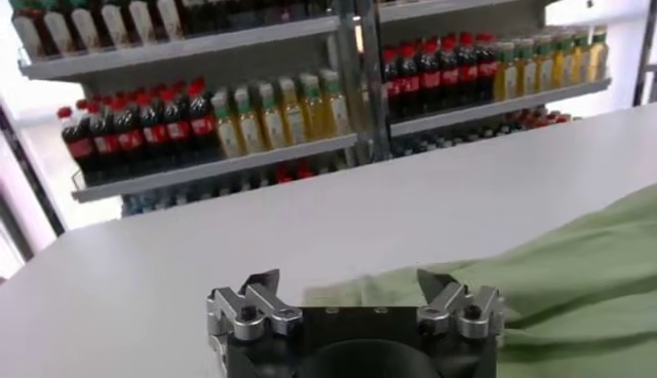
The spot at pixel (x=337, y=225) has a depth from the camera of four hundred thirty millimetres.
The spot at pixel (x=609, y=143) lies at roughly five hundred thirty-three millimetres from the camera.
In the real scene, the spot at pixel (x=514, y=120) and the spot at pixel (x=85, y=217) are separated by two thousand twenty-four millimetres, point to point.
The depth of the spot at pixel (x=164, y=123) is one thousand fifteen millimetres.
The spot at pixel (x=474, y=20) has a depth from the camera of one thousand four hundred twenty-seven millimetres.
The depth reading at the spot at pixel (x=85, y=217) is one thousand six hundred twenty-three millimetres.
